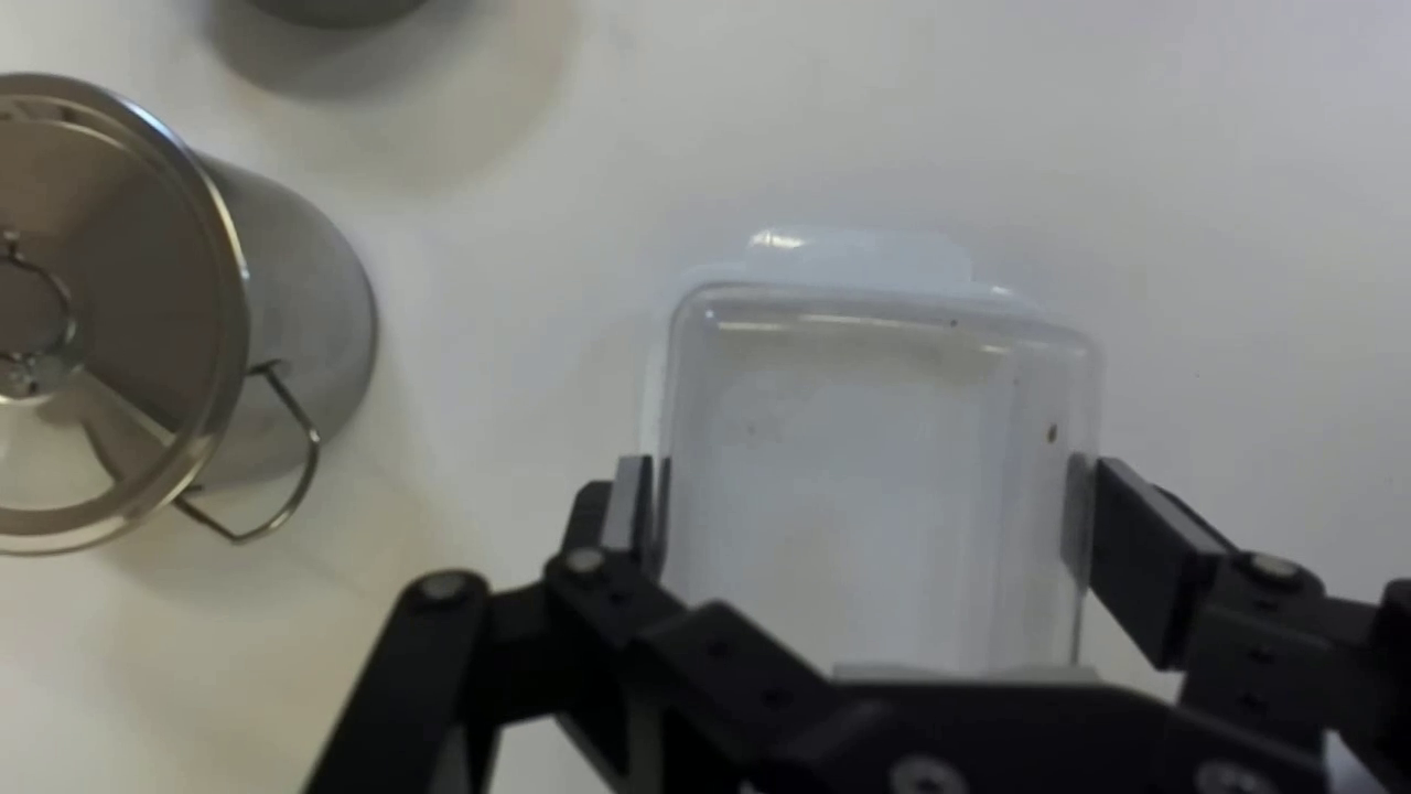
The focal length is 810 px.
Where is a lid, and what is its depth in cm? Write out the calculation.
Location: (125, 321)
Edge pixels: (124, 100), (124, 528)
Apparent size = 528 - 100 = 428 px
Actual size ≈ 9.0 cm
Distance from the camera = focal length · actual size / apparent size = 810 · 9.0 / 428 = 17.0 cm
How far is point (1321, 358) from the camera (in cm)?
22.3
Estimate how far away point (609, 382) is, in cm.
23.9
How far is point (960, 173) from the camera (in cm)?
23.0
